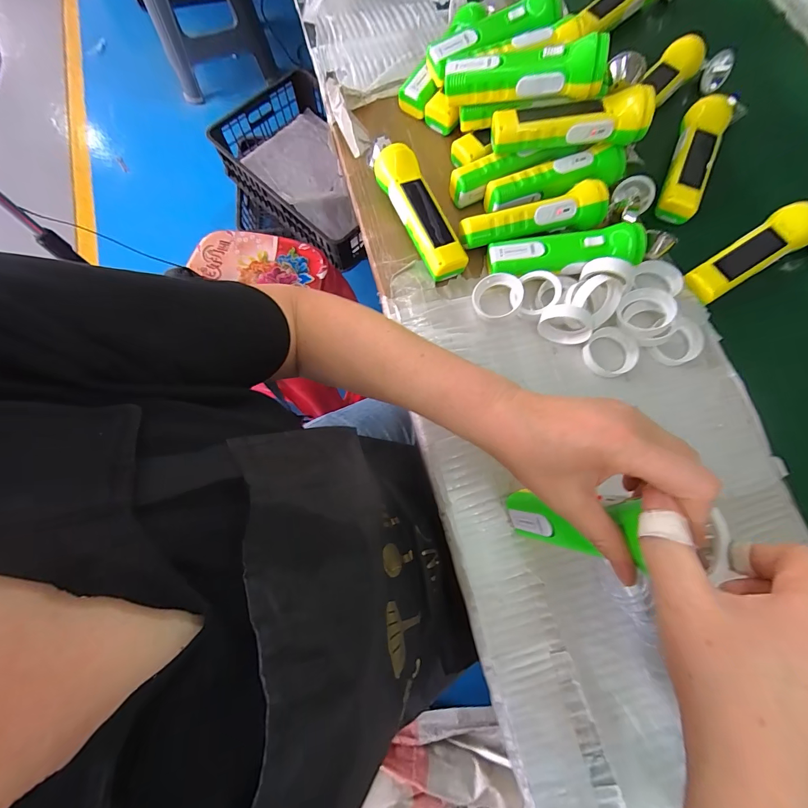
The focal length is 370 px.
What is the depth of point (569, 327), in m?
0.38
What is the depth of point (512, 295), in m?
0.39
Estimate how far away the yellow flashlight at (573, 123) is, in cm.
39.4
